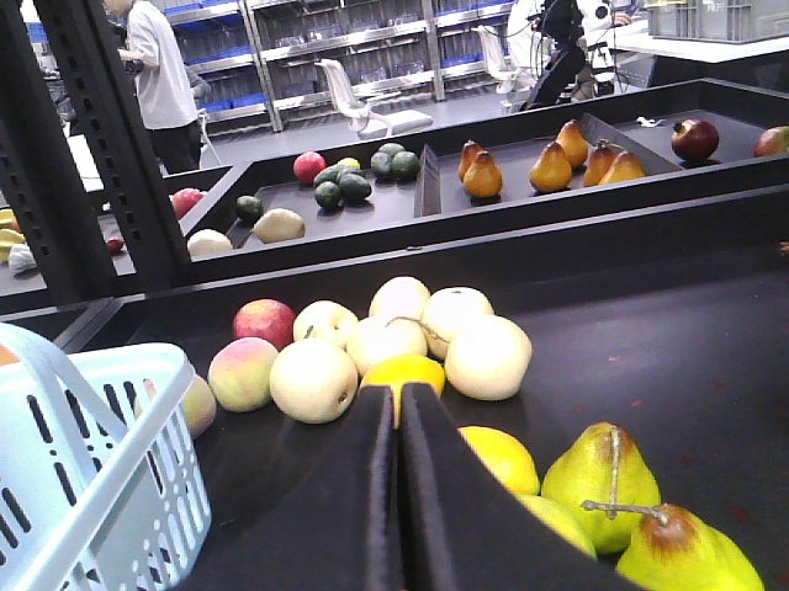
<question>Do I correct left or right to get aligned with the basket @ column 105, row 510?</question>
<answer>Pretty sure it's left.</answer>
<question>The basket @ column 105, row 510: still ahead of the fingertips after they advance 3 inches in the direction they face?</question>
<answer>yes</answer>
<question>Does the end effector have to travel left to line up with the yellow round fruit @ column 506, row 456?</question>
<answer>no</answer>
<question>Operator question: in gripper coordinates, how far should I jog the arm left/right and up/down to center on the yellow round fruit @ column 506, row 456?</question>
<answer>The gripper should go 3.3 inches right and 8.1 inches down.</answer>
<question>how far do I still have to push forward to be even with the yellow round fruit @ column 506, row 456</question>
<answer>Around 10.3 inches forward.</answer>
